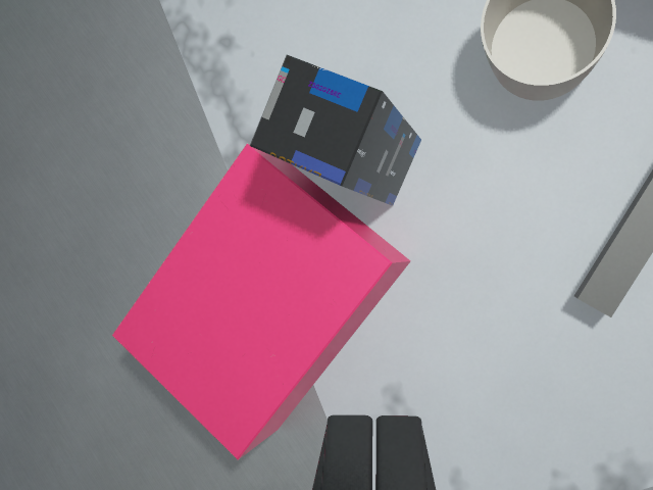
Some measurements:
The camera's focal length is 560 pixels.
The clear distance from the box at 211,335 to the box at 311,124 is 0.6 centimeters.
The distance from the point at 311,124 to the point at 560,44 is 14.0 centimeters.
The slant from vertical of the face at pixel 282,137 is 90°.
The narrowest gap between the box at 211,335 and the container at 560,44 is 9.5 centimeters.
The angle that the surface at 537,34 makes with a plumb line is 90°.
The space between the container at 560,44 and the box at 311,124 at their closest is 4.5 centimeters.
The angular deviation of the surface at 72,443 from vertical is 90°.
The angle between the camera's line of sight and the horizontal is 71°.
